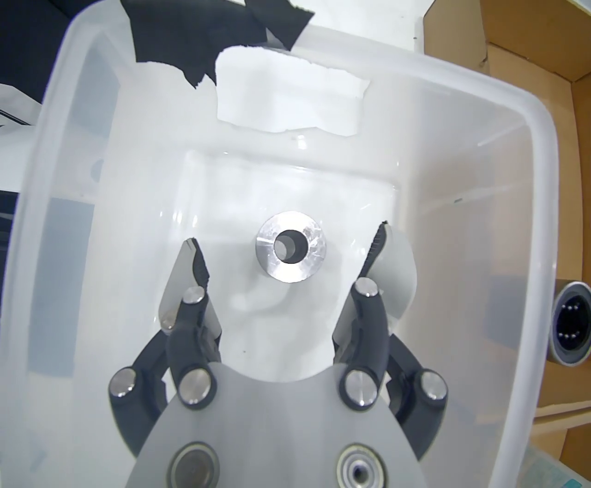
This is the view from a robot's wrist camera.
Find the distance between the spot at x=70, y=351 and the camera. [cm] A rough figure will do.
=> Approximately 9 centimeters.
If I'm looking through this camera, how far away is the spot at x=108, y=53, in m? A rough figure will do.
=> Approximately 0.08 meters.
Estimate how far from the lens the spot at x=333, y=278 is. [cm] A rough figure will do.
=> Approximately 17 centimeters.
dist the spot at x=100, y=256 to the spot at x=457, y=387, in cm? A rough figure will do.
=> Approximately 19 centimeters.
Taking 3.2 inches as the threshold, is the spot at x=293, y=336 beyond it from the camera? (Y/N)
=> Y.
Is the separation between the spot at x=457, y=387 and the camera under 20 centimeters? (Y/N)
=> Y.
